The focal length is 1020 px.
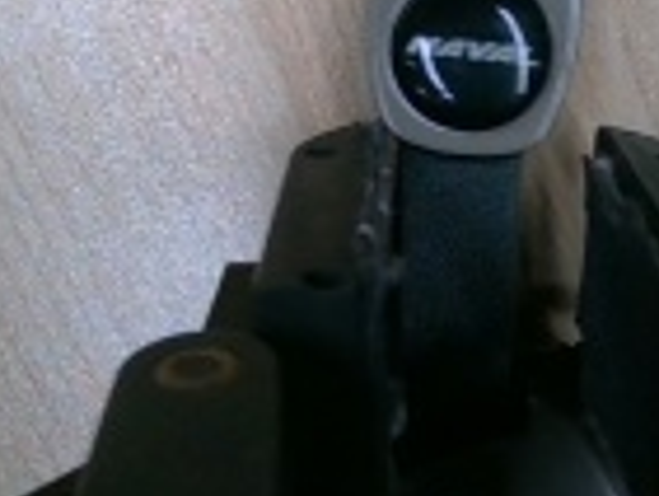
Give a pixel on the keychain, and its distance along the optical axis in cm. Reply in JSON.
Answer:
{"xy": [469, 58], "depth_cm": 8.5}

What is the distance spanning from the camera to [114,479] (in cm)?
6.2

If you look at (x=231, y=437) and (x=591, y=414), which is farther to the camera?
(x=591, y=414)

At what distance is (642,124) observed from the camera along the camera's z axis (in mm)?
107

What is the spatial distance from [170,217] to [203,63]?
17 mm

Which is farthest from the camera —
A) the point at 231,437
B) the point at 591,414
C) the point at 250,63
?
the point at 250,63

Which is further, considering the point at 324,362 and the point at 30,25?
the point at 30,25

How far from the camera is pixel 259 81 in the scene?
110 mm

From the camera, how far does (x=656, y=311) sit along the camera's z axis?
0.249ft

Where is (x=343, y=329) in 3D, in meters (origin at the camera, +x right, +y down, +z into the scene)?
(0.001, 0.006, 0.073)

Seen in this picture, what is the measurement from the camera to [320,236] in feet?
0.256

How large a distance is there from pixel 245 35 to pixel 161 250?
26 millimetres

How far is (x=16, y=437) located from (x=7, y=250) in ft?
0.072

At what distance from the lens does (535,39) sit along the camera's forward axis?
84mm

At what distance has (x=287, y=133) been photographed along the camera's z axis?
0.365 feet

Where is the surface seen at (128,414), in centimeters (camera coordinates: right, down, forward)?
(-1.3, 1.1, 6.7)

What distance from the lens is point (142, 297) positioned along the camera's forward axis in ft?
0.382
